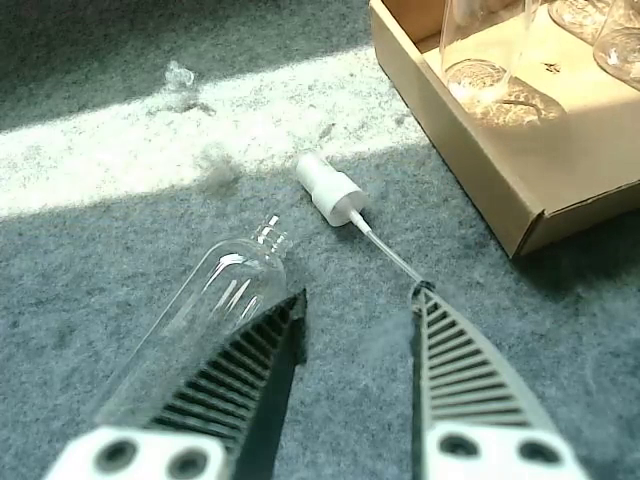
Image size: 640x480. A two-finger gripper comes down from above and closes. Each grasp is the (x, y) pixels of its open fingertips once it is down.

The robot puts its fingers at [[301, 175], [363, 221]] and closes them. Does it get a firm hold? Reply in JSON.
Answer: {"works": false, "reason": "slips"}

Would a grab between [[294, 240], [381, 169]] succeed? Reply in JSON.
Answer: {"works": true}

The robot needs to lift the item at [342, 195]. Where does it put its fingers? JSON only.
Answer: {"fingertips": [[298, 223], [363, 172]]}

